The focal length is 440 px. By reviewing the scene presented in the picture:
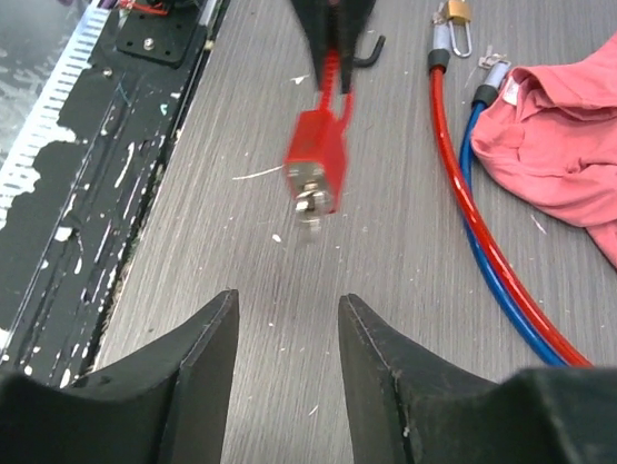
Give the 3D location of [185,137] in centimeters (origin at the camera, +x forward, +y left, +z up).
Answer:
(42.7, 12.1, 9.2)

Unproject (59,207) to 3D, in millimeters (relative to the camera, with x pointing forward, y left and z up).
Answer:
(374, 218, 21)

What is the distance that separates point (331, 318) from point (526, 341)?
0.179 meters

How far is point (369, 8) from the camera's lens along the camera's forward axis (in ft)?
0.587

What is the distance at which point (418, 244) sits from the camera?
42.0 centimetres

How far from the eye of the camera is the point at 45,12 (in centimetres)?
45.8

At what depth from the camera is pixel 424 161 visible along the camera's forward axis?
1.515ft

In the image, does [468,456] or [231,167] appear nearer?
[468,456]

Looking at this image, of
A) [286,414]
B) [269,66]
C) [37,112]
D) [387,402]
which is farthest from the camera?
[269,66]

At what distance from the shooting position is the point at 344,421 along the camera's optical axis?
343mm

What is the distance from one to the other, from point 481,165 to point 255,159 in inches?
9.46

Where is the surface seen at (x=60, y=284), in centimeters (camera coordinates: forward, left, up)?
(34.9, 20.4, -4.3)

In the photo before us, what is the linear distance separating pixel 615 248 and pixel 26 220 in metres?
0.553

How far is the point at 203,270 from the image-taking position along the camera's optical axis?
374 mm

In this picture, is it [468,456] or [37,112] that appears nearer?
[468,456]

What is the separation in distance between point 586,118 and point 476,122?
131 mm

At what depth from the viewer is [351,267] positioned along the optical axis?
1.309 feet

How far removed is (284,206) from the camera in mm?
413

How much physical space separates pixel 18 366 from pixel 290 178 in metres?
0.287

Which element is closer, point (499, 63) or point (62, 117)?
point (62, 117)

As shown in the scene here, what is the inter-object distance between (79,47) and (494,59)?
1.530 ft

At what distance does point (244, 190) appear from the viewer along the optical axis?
0.413 metres

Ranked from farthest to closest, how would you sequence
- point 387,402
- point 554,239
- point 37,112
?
1. point 554,239
2. point 37,112
3. point 387,402
